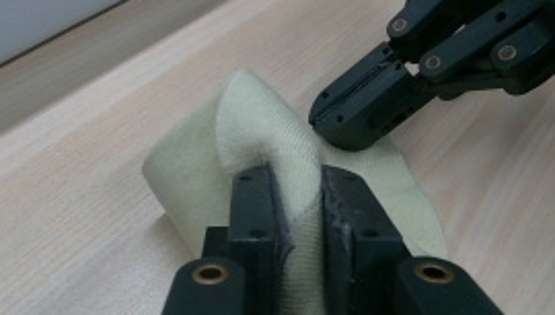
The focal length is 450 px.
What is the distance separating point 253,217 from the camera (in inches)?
3.11

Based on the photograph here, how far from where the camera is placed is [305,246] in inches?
3.68

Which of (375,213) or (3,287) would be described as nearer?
(375,213)

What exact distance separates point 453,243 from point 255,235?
12.9cm

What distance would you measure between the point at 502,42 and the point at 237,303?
12.3 cm

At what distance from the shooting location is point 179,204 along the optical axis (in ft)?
0.376

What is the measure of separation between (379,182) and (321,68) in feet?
0.235

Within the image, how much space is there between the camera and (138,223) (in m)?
0.161

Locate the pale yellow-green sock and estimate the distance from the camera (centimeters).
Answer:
(266, 145), 10.4 centimeters

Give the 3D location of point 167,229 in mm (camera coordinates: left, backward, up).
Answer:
(40, -162, -27)

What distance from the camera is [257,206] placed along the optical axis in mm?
83

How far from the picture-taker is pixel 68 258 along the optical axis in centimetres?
15.0

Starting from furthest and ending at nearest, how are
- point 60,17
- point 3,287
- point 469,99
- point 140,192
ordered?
point 469,99, point 60,17, point 140,192, point 3,287

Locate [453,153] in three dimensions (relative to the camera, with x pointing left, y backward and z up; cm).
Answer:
(-7.9, -20.4, 0.2)

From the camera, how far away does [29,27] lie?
0.603ft

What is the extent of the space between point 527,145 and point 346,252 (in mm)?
175

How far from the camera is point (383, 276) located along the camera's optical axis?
0.239ft
